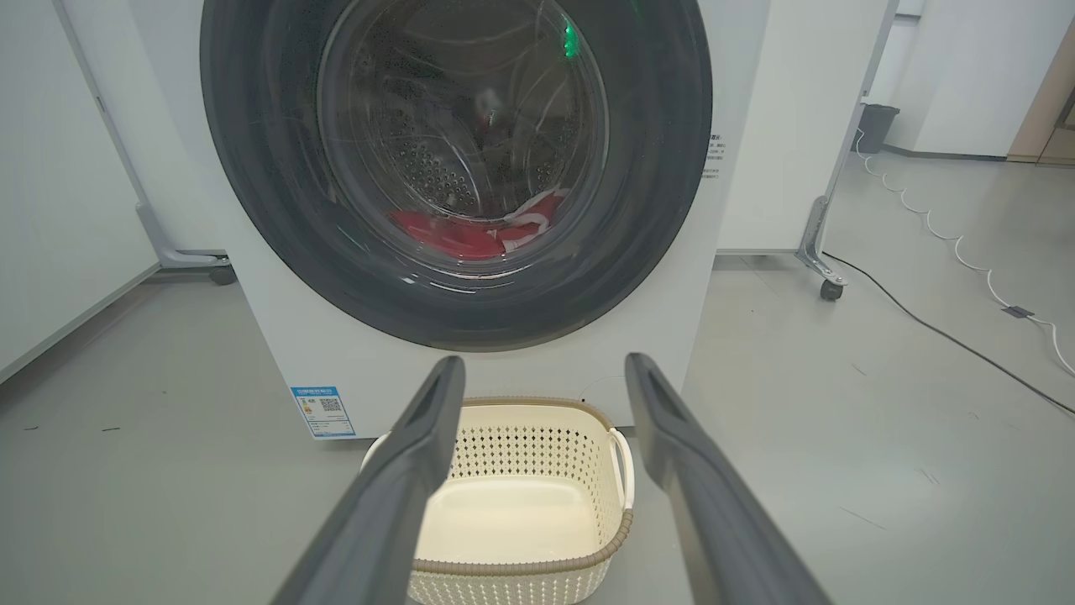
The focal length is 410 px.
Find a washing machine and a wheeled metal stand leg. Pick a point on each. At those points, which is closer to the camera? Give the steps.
Washing machine: pixel (460, 154), depth ~ 47.9 cm
Wheeled metal stand leg: pixel (808, 255), depth ~ 109.3 cm
Comparison: 47.9 < 109.3
Closer: washing machine
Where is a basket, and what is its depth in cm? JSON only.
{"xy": [527, 509], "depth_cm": 51.9}
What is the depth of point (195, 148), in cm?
37.5
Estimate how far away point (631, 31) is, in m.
0.331
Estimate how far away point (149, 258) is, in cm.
95.8
